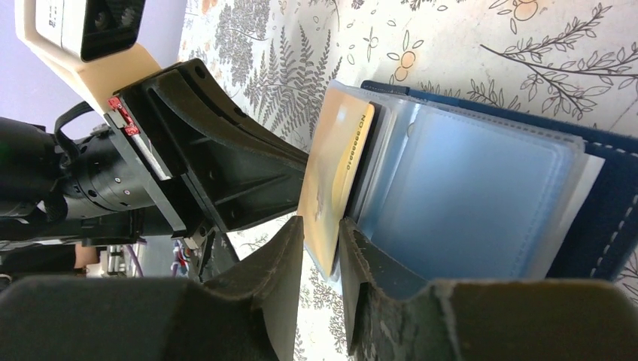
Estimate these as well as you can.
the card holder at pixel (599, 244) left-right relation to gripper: right
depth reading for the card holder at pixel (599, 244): 10.3 centimetres
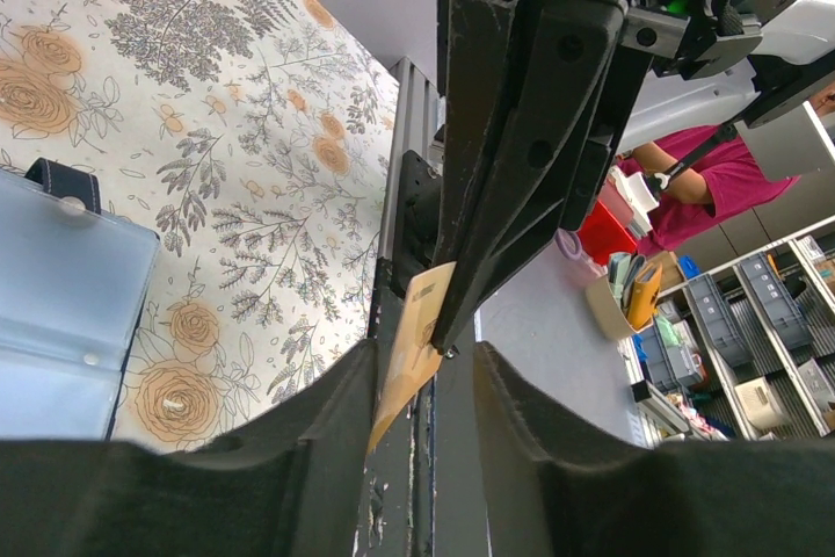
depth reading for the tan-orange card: 16.9 centimetres
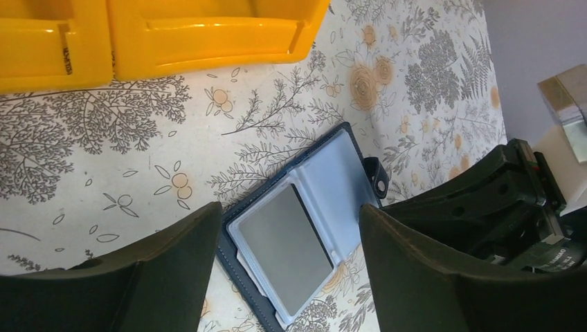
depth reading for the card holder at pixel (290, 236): 21.9 centimetres
